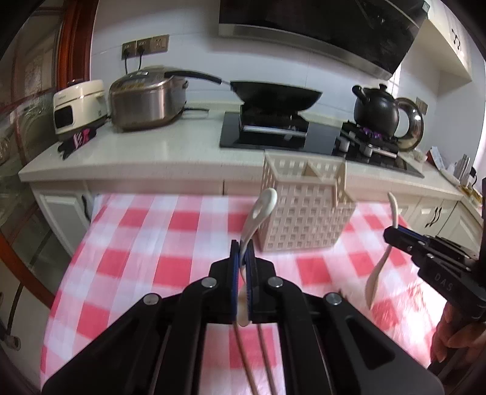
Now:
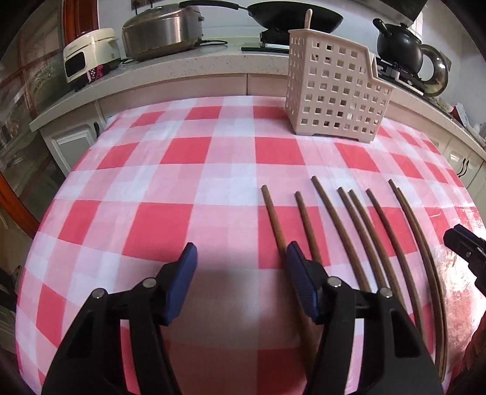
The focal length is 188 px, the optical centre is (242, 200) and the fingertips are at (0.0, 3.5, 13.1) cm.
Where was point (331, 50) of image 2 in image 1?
[299, 191]
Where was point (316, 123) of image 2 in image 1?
[281, 246]
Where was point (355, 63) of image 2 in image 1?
[321, 198]
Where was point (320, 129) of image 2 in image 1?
[284, 248]
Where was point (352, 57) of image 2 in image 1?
[318, 193]
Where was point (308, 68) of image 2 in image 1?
[276, 209]
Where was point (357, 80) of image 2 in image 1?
[320, 210]
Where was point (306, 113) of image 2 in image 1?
[271, 240]
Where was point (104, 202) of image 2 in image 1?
[113, 313]
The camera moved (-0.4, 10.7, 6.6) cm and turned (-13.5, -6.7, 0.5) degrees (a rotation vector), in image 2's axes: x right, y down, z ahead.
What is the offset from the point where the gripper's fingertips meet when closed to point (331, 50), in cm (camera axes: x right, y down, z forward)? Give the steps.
Match in image 1: (299, 191)
Lens distortion: too large to triangulate
Estimated depth ≈ 14.4 cm
Right of the camera ≈ 10.2 cm
Down from the camera ≈ -17.1 cm
Offset = (right, down, depth) - fingertips = (10.2, -17.1, 14.4) - (0.0, 3.5, 13.1) = (10.2, -20.6, 1.3) cm
Would the fingertips close on that exact spot? no
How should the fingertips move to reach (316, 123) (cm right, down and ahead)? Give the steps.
Match in image 1: (281, 246)
Lens distortion: too large to triangulate
Estimated depth ≈ 22.7 cm
Right of the camera ≈ 10.2 cm
Down from the camera ≈ -10.5 cm
Offset = (right, down, depth) - fingertips = (10.2, -10.5, 22.7) - (0.0, 3.5, 13.1) = (10.2, -14.0, 9.6) cm
Would the fingertips close on that exact spot? no
